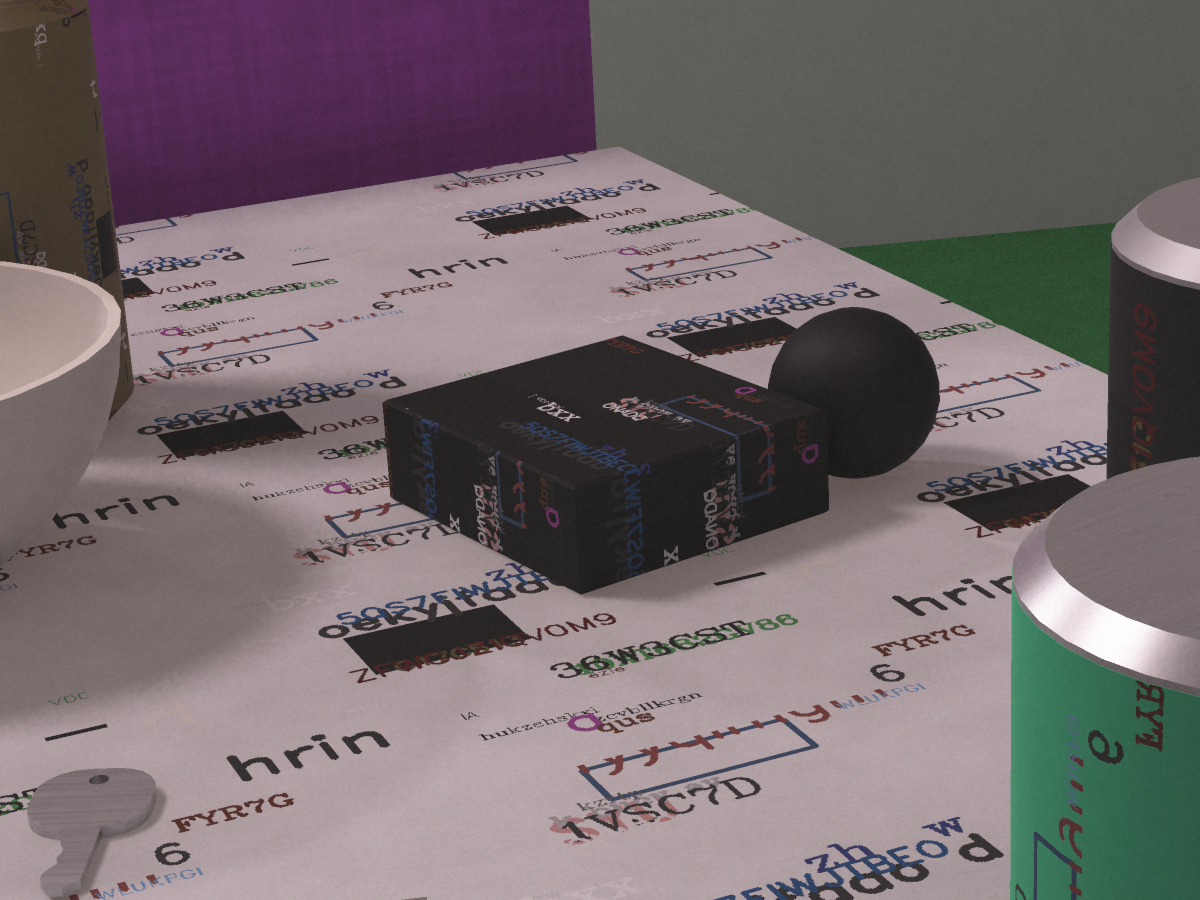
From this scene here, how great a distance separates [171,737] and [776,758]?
12.5cm

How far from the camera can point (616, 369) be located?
0.661m

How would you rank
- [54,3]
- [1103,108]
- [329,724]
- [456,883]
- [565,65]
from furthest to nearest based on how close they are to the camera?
[1103,108] → [565,65] → [54,3] → [329,724] → [456,883]

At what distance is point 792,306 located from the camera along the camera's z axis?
0.793m

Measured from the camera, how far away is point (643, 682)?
550mm

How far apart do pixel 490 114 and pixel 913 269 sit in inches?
119.19

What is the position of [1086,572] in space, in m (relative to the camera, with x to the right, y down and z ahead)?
(0.059, 0.015, 0.318)

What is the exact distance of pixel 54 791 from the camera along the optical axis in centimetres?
51.0

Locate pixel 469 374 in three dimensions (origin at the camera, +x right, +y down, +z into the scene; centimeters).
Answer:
(-3.8, -2.2, 74.8)

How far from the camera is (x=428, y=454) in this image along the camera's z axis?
2.085ft

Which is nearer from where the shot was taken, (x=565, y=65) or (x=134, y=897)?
(x=134, y=897)

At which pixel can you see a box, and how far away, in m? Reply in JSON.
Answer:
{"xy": [606, 460], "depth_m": 0.599}

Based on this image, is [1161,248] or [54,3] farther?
[54,3]

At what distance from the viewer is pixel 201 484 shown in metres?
0.675

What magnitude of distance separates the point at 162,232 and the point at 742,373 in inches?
10.51

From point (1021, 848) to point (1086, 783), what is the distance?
0.023 metres

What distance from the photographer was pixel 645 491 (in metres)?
0.597

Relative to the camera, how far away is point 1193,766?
11.77 inches
